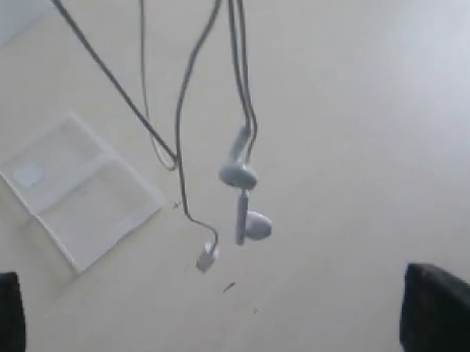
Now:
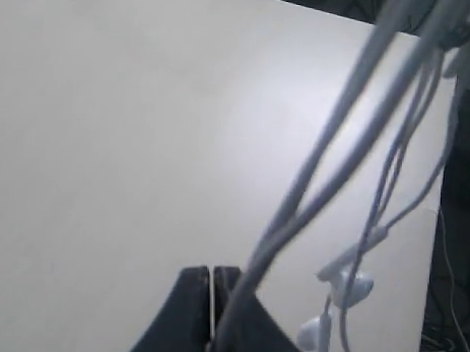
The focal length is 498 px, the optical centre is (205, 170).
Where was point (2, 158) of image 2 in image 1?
[188, 60]
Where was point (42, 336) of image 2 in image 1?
[217, 199]
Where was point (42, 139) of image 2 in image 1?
[219, 44]
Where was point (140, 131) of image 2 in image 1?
[306, 36]
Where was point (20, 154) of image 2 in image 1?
[202, 57]
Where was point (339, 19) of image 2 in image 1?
out of view
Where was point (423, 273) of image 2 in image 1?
out of view
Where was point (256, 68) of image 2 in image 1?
out of view
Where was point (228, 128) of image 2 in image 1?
[394, 33]
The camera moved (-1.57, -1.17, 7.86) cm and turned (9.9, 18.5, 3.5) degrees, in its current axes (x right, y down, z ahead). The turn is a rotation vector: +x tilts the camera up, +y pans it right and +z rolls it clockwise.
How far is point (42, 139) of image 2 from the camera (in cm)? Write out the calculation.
Same point in image 1: (219, 44)
Lens distortion: small
Corrected for the turn = (219, 44) rotated by (-9.9, -18.5, -3.5) degrees = (50, 134)
Shift in x = 50 − 42 = 8 px, too small to triangulate
Depth ≈ 57.8 cm
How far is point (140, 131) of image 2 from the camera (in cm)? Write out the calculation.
Same point in image 1: (306, 36)
Lens distortion: small
Corrected for the turn = (306, 36) rotated by (-9.9, -18.5, -3.5) degrees = (137, 126)
Shift in y = 126 − 131 = -5 px, too small to triangulate
Depth ≈ 60.2 cm
